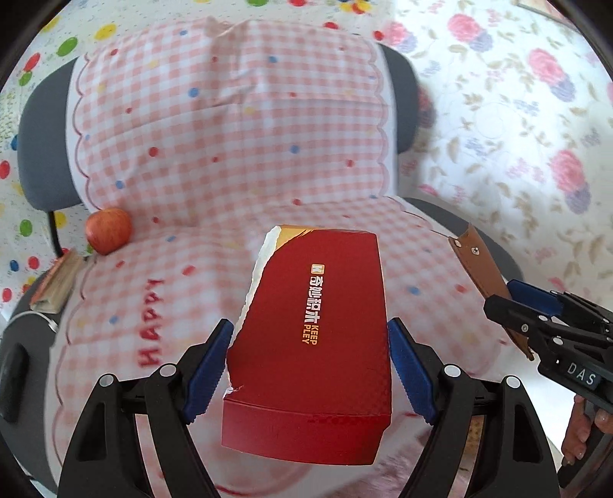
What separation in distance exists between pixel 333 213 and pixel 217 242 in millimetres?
189

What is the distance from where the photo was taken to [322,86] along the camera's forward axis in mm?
315

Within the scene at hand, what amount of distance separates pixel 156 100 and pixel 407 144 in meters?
0.475

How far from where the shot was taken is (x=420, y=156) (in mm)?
629

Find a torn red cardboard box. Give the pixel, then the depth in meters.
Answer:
(314, 337), 0.111 meters

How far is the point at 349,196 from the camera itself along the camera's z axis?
1.427ft

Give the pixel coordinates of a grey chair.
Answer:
[46,153]

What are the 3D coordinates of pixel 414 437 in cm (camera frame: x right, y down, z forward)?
(8.8, 14.7, 14.2)

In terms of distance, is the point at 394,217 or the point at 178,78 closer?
the point at 178,78

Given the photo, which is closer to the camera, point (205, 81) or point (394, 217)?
point (205, 81)

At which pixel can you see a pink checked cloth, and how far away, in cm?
[230,126], 28.9 cm

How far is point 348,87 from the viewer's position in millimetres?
334

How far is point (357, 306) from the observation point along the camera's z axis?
0.405ft

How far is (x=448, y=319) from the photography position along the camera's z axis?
0.212m

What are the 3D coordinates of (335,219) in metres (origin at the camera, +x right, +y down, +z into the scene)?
(0.041, -0.064, 0.360)

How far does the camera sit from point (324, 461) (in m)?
0.077

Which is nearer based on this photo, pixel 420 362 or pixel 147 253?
pixel 420 362

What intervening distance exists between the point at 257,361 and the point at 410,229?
334mm

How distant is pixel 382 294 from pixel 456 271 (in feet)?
0.709

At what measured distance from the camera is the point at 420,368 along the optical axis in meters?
0.075

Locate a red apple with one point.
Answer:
(109, 230)
